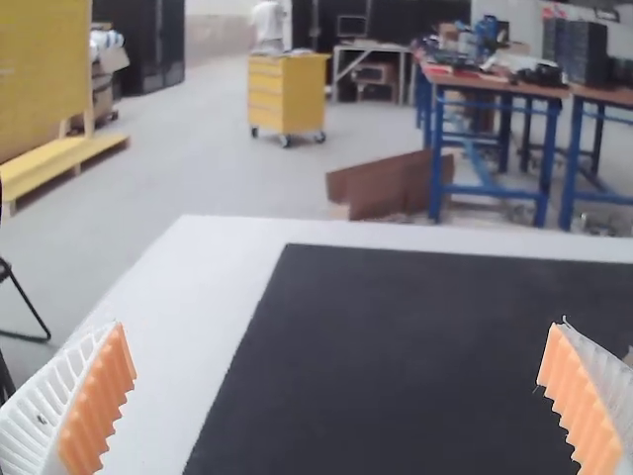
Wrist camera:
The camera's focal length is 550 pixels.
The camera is 40.5cm above the work surface.
